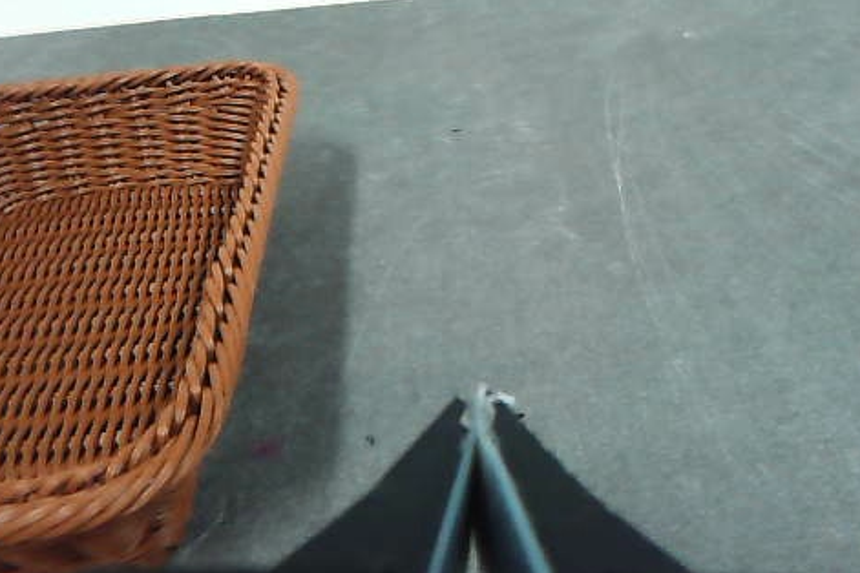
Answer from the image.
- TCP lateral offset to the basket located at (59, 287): 18 cm to the left
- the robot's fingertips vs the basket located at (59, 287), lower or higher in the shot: lower
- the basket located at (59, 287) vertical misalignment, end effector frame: 7 cm down
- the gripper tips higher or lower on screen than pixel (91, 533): higher
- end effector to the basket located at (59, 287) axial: 21 cm
